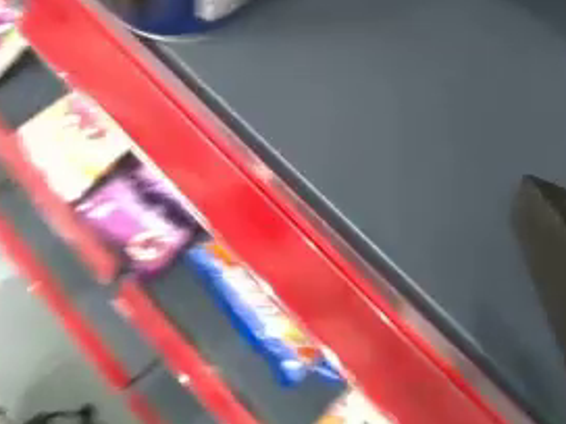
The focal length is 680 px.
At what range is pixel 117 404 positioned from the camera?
40.93 inches

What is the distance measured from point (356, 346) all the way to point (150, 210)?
1.521 ft

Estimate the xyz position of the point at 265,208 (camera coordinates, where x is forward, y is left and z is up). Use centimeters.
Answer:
(26.6, 0.8, 0.1)

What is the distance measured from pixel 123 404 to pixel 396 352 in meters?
0.87

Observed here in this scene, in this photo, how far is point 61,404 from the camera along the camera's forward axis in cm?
104.8

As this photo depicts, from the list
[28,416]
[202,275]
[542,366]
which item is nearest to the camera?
[542,366]

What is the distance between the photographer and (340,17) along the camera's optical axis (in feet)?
1.01

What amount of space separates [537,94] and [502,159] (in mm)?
38

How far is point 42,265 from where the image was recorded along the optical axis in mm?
1073

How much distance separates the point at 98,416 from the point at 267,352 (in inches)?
20.46

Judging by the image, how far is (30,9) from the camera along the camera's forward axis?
31.8cm

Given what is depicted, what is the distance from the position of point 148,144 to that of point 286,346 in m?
0.38

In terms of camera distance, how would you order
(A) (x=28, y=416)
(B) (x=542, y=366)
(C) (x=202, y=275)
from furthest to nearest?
1. (A) (x=28, y=416)
2. (C) (x=202, y=275)
3. (B) (x=542, y=366)

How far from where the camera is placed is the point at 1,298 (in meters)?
1.11

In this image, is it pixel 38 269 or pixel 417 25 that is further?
pixel 38 269

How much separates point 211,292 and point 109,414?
482mm

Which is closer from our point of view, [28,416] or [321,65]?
[321,65]

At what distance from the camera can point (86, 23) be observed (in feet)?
0.98

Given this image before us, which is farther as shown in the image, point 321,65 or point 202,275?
point 202,275

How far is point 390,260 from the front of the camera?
25.5 cm

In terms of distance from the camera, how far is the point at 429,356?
241mm

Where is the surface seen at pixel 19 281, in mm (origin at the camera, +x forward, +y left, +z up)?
(1116, 447, -119)

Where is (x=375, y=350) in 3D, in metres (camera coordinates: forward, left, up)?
(0.253, -0.032, -0.050)
